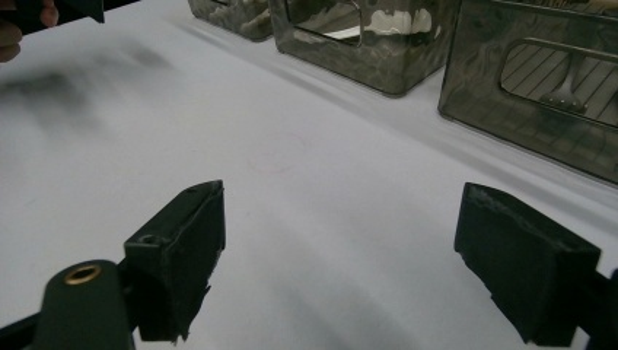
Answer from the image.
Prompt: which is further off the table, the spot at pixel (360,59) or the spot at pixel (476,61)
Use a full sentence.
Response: The one that's higher is the spot at pixel (476,61).

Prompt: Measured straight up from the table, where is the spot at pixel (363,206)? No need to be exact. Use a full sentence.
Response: Relative to the table, the height of the spot at pixel (363,206) is 0 cm.

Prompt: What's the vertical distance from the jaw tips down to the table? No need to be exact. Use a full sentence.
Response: The fingertips are 5 cm off the table.

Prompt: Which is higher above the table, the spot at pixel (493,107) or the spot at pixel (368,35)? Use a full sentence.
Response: The one that's higher is the spot at pixel (368,35).

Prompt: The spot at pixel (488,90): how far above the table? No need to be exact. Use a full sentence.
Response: Relative to the table, the height of the spot at pixel (488,90) is 3 cm.

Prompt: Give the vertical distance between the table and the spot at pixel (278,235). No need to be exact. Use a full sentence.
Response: Relative to the table, the height of the spot at pixel (278,235) is 0 cm.

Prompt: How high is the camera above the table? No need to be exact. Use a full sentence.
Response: The camera is 14 cm above the table.

